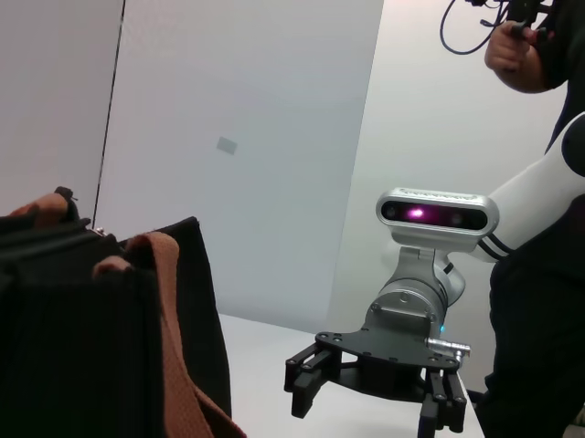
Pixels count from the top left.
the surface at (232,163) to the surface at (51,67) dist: 0.29 metres.
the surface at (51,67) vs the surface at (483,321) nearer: The surface at (51,67).
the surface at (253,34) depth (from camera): 0.85 metres.
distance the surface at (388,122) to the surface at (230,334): 1.46 metres.
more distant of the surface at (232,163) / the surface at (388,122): The surface at (388,122).
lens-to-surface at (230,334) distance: 0.78 metres.
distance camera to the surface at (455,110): 2.03 metres.
